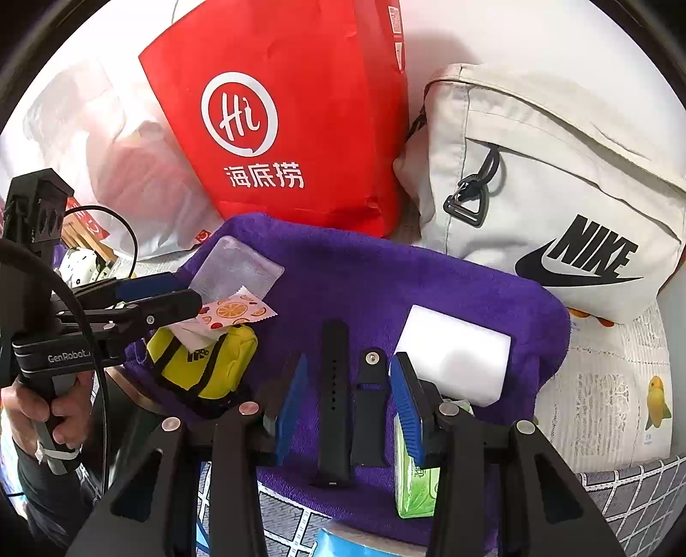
The depth of the surface at column 226, row 265 minus the depth of the surface at column 190, row 371 comes out to 74 mm.
Seen from the camera, the surface at column 496, row 288 lies at a depth of 189 mm.
The estimated distance from the surface at column 451, row 147 to the surface at column 342, row 197 is 100 mm.
The estimated depth of the surface at column 342, row 197 from the camera is 214 mm.
The surface at column 451, row 147 is more remote from the camera than the surface at column 515, row 162 by 29 mm.
The depth of the surface at column 142, row 419 is 141 mm.
A string stretched from the surface at column 496, row 288 to the surface at column 142, row 419 would measure 301 mm.
